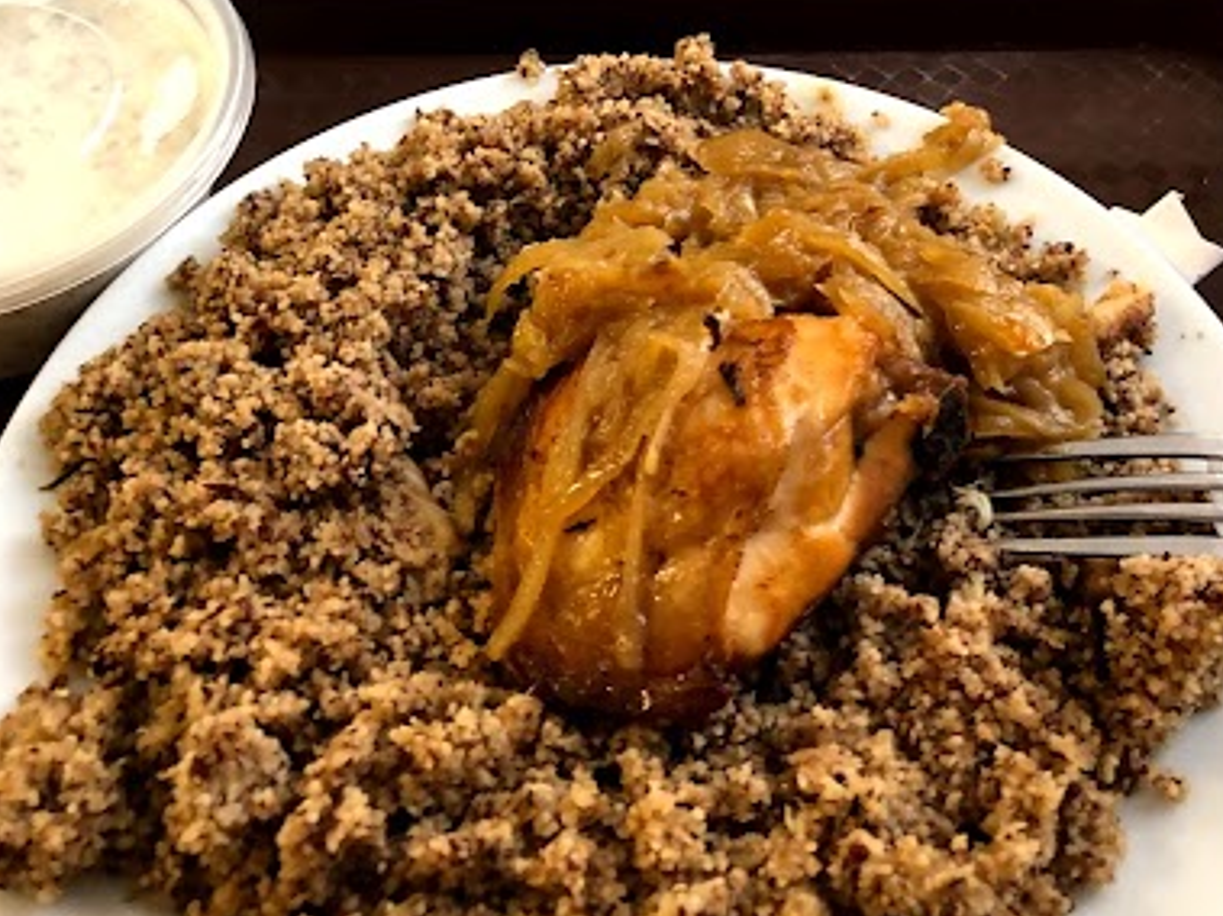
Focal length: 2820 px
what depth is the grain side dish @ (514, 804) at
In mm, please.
582 mm
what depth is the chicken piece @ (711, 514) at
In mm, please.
608 mm
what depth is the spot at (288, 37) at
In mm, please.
790 mm
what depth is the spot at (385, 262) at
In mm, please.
674 mm
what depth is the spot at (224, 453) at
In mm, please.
635 mm
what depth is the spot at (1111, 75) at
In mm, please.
786 mm
